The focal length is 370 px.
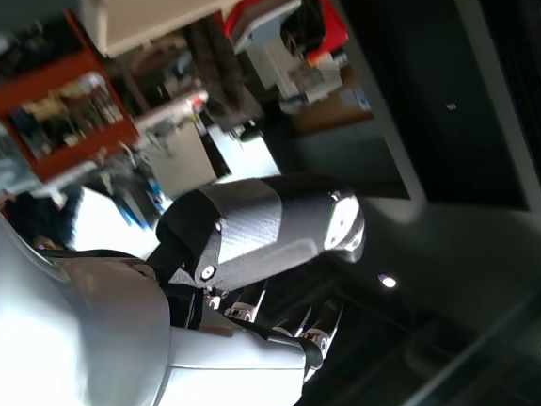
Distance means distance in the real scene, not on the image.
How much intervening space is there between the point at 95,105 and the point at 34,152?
377mm

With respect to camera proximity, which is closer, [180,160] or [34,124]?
[34,124]

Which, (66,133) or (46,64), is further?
(66,133)

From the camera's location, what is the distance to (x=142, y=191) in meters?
2.073

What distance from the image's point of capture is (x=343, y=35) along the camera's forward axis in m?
1.850

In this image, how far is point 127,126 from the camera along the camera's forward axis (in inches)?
59.17

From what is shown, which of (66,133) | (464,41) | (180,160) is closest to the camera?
(66,133)

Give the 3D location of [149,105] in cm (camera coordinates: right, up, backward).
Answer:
(-64.0, 51.1, -193.6)

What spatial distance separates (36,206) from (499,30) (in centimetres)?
294.7

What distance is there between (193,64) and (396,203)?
2371 millimetres

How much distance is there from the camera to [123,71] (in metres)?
1.887

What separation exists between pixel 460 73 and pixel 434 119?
44.8 cm

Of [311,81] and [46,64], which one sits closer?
[46,64]

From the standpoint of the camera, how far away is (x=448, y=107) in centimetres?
277.1

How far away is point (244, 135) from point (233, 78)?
54.59 inches

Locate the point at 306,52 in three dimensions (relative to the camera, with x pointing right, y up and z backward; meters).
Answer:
(0.190, 0.802, -1.979)

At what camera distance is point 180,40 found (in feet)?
7.157

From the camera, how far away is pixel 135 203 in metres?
2.028

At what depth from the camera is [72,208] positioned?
2.844 meters

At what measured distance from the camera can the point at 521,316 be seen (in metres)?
2.991

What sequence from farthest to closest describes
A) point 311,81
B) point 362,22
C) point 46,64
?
1. point 311,81
2. point 362,22
3. point 46,64

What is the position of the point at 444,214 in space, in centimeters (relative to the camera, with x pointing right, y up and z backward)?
(153.2, -10.0, -328.2)

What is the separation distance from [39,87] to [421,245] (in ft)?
11.358
